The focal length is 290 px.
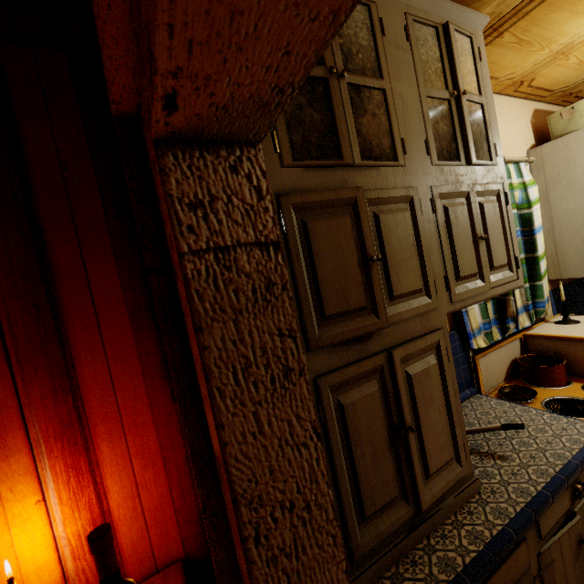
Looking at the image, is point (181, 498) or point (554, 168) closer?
point (181, 498)

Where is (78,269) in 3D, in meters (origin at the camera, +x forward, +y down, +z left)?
(1.05, -0.08, 0.77)

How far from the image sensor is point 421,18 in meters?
1.19

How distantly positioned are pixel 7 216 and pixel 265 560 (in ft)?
4.12

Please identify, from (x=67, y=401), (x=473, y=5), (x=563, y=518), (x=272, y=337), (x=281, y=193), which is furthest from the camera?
(x=473, y=5)

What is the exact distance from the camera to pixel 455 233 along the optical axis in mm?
1204

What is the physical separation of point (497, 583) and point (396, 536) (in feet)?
1.10

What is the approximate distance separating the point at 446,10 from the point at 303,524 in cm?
194

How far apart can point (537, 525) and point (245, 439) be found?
1289 millimetres

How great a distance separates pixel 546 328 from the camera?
2.22m

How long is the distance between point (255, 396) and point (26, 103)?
1.27 m

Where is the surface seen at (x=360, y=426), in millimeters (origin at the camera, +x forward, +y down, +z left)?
(941, 434, -222)

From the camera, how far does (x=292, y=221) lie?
868mm

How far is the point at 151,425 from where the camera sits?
1129 mm

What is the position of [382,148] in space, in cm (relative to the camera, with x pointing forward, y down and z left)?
(107, -53, -33)

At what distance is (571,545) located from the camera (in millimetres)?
1181

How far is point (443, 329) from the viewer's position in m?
1.16

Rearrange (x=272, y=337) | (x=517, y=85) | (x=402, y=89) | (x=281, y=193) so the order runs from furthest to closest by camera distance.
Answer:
(x=517, y=85)
(x=402, y=89)
(x=281, y=193)
(x=272, y=337)

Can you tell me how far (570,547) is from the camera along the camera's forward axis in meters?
1.18

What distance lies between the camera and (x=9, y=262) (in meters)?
0.97

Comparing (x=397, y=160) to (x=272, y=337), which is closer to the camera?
(x=272, y=337)

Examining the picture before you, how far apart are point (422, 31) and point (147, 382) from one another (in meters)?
1.80

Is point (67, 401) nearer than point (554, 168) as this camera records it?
Yes
